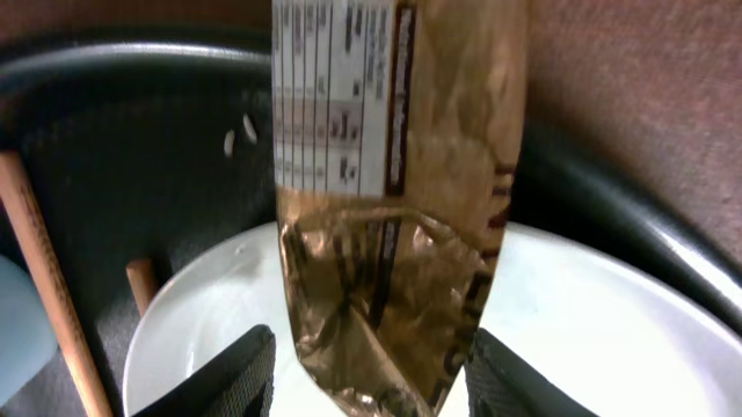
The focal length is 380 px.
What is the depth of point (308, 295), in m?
0.072
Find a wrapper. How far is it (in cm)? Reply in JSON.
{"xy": [400, 71], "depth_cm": 5.7}
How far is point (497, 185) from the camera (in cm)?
6.2
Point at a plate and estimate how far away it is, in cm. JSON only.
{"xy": [619, 341], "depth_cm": 9.5}
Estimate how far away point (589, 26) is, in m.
0.078
